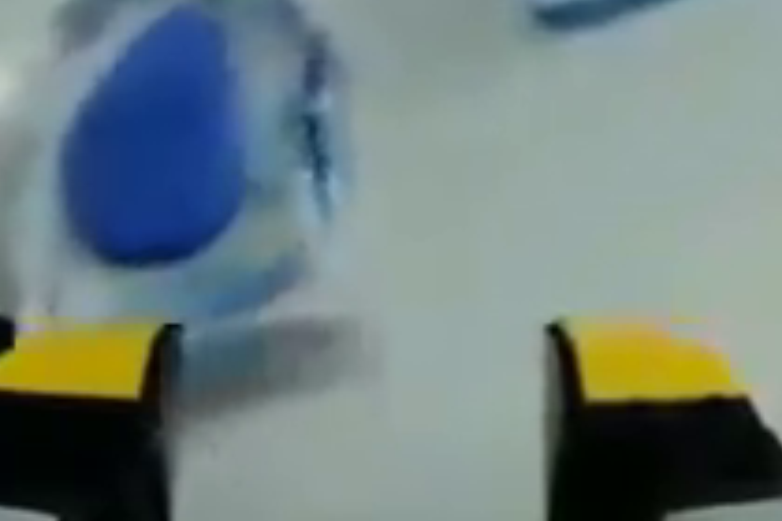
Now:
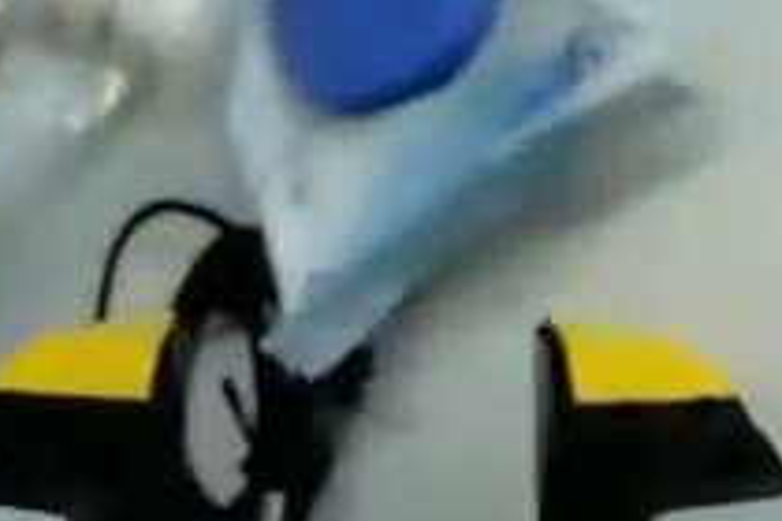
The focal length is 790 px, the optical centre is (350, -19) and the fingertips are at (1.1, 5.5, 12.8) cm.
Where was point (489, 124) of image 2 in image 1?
[201, 308]
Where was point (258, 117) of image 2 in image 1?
[32, 229]
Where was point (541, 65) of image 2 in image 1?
[251, 275]
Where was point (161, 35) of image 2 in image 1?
out of view
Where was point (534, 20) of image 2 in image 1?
[255, 236]
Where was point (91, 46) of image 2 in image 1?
out of view
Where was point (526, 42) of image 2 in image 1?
[245, 252]
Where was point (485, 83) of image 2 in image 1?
[207, 274]
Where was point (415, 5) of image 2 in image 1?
[175, 184]
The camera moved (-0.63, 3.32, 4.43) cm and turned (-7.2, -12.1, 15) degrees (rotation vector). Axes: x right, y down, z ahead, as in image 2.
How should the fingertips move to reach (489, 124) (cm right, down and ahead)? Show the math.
Match in image 1: (201, 308)
Lens distortion: too large to triangulate
Depth ~ 16.1 cm
Right of the camera = (x - centre x) * depth / focal length = (489 - 350) * 16.1 / 790 = 2.8 cm
Down from the camera = (y - centre y) * depth / focal length = (124 - (-19)) * 16.1 / 790 = 2.9 cm
From the fingertips = (right, down, depth) - fingertips = (2.8, 2.9, 16.1) - (1.1, 5.5, 12.8) = (1.7, -2.6, 3.3) cm
Between the fingers? no
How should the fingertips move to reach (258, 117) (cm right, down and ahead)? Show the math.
Match in image 1: (32, 229)
Lens distortion: too large to triangulate
Depth ~ 24.0 cm
Right of the camera = (x - centre x) * depth / focal length = (258 - 350) * 24.0 / 790 = -2.8 cm
Down from the camera = (y - centre y) * depth / focal length = (117 - (-19)) * 24.0 / 790 = 4.1 cm
From the fingertips = (right, down, depth) - fingertips = (-2.8, 4.1, 24.0) - (1.1, 5.5, 12.8) = (-3.9, -1.4, 11.2) cm
Between the fingers? no
